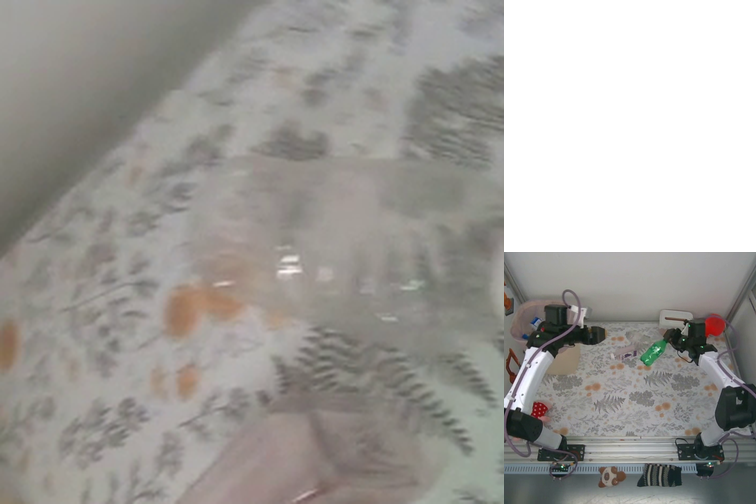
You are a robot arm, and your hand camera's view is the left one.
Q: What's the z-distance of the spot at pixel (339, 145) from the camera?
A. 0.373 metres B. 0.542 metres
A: A
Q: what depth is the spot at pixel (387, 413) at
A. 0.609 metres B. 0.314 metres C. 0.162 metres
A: B
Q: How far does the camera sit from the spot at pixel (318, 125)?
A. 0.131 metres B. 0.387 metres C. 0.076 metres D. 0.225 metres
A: B
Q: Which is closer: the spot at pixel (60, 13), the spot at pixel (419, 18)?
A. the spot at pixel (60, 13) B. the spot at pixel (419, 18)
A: B
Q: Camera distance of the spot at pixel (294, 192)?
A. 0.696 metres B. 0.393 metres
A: B
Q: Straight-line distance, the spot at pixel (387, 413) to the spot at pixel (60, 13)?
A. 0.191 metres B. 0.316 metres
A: B
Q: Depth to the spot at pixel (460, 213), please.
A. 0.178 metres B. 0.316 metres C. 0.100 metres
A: B
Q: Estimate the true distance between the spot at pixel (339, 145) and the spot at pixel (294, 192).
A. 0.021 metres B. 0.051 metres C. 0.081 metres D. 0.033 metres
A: D
